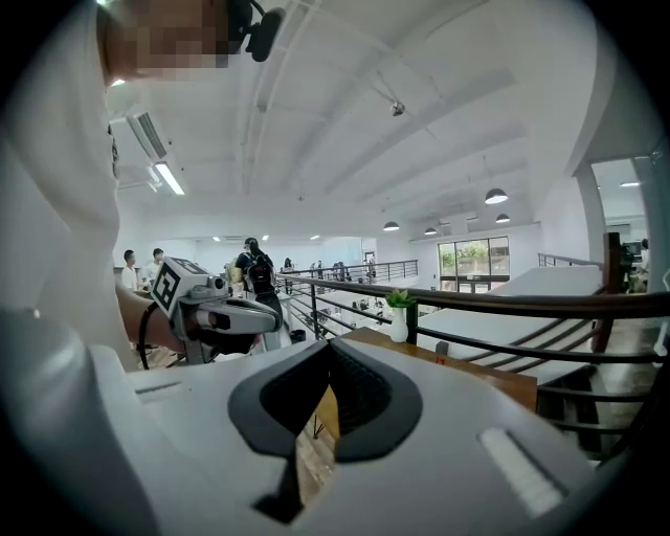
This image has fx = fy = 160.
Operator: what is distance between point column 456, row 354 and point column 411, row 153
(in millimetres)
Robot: Estimated: 4473 millimetres.
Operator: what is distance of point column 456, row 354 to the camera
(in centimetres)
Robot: Its depth is about 172 centimetres.
